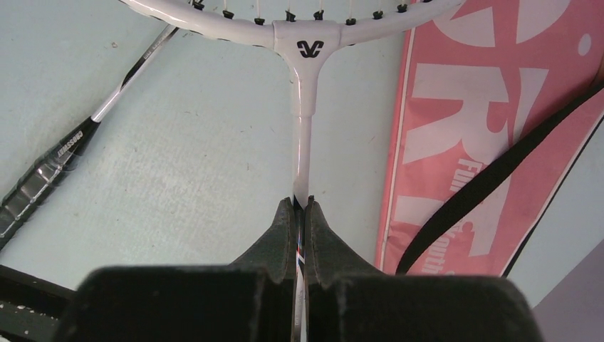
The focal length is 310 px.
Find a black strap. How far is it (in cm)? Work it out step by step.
Position in the image: (483, 184)
Endpoints: (399, 262), (572, 100)
Apparent size = sqrt((572 - 399)^2 + (262 - 100)^2) = 237 px
True size ≈ 20.1 cm
Distance from the camera = focal length * true size / apparent size = 310 * 20.1 / 237 = 26.3 cm
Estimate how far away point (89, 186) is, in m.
0.279
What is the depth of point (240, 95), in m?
0.262
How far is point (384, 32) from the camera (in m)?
0.097
